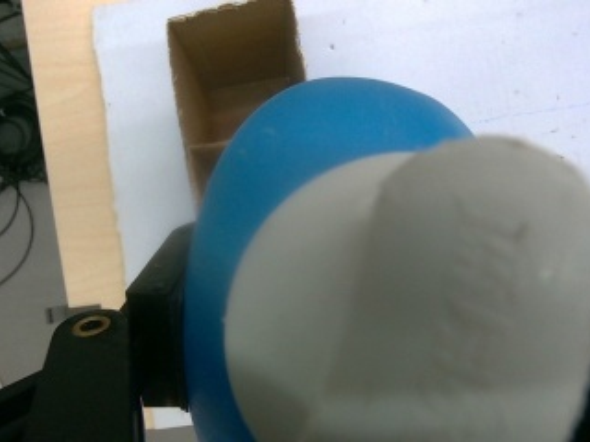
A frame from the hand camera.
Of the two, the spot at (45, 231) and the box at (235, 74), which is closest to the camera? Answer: Looks like the box at (235, 74).
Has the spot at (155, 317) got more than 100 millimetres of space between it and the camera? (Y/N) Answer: N
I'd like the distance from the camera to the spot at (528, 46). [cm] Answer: Somewhere near 46.6 centimetres.
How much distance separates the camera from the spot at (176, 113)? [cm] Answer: Roughly 46.8 centimetres.
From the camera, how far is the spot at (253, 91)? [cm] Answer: The camera is 45.8 centimetres from the spot at (253, 91).
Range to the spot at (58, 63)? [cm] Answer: It's about 47.6 centimetres away.
